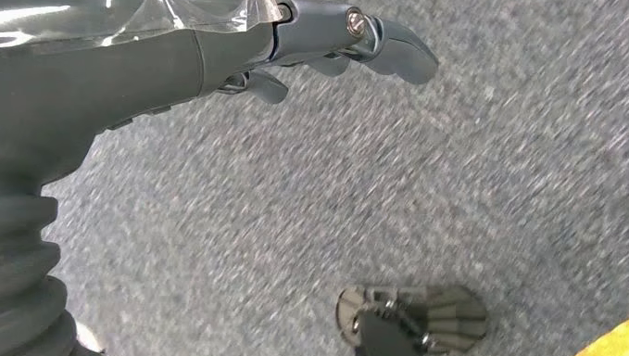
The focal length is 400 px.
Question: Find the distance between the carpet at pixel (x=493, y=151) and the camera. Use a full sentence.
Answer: The carpet at pixel (x=493, y=151) appears at a camera distance of 0.422 m.

